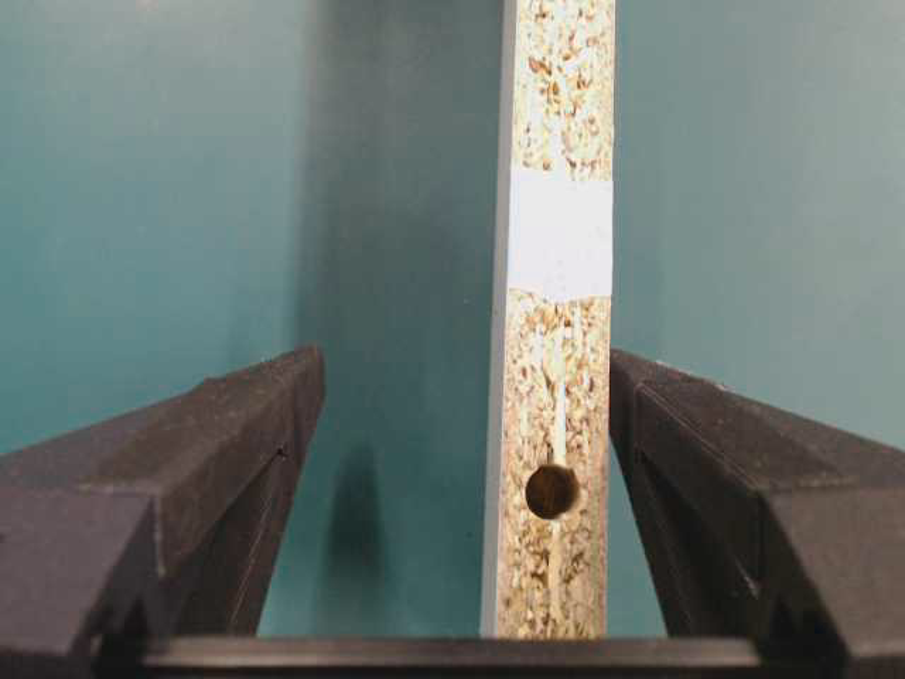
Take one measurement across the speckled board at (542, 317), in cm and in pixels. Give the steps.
True size ≈ 1.7 cm
Edges: (494, 317), (609, 319)
Size in pixels = √((609 − 494)² + (319 − 317)²) = 115 px
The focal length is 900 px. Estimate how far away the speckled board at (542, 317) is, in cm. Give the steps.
Depth = focal length × true size ÷ size in pixels = 900 × 1.7 ÷ 115 = 13.3 cm
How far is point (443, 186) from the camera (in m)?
0.19
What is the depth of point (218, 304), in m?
0.19
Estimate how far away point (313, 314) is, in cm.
18.7
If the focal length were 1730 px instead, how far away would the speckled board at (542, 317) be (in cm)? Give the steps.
Depth = focal length × true size ÷ size in pixels = 1730 × 1.7 ÷ 115 = 25.6 cm
